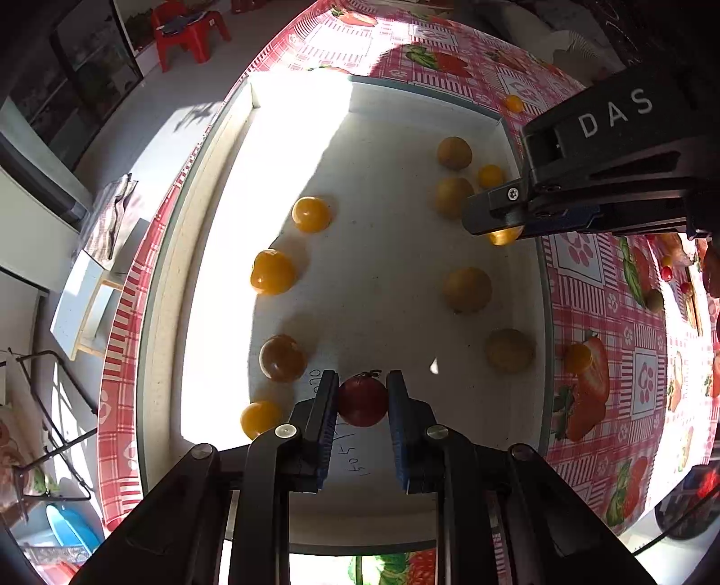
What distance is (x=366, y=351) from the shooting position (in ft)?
0.460

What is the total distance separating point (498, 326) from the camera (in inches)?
6.03

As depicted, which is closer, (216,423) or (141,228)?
(216,423)

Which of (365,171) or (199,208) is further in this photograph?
(365,171)

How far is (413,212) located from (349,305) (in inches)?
2.81

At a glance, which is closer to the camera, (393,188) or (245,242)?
(245,242)

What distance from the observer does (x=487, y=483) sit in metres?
0.061

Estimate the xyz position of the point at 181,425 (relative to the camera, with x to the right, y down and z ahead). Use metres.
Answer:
(-0.099, 0.064, 0.118)

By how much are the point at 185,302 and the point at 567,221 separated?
0.662 feet

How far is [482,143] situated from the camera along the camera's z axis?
0.188 m

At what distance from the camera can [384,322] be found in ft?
0.475

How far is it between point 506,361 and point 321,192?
0.145 meters

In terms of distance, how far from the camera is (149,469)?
0.088m

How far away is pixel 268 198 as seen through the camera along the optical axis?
153 mm

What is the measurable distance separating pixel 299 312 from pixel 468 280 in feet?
0.293

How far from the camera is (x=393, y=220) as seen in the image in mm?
160

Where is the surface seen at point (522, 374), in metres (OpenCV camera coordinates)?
(0.094, 0.040, 0.141)
